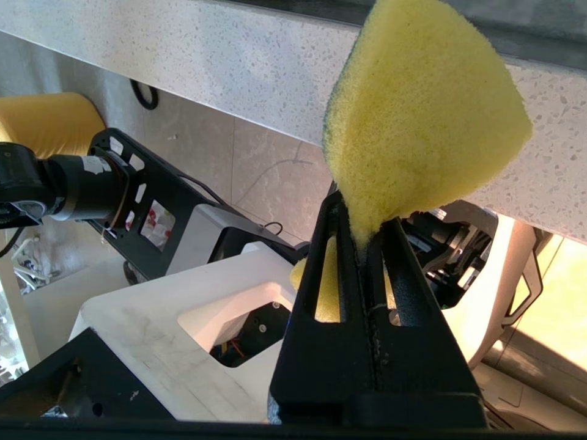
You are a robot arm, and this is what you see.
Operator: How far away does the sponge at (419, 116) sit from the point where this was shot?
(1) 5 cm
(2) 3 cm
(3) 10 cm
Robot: 3
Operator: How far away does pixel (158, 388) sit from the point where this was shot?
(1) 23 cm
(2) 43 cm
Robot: 1
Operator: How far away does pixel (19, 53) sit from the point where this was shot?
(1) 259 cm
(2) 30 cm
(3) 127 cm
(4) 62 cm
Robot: 1
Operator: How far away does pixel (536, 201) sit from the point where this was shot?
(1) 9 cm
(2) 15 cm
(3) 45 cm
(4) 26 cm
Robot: 4
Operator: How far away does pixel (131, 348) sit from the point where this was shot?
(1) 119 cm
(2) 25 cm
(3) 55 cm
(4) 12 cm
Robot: 2
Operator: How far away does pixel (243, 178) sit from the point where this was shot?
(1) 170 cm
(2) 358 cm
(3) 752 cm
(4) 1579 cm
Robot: 1
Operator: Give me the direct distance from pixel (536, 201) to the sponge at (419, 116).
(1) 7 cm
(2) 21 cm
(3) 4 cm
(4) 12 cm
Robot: 2
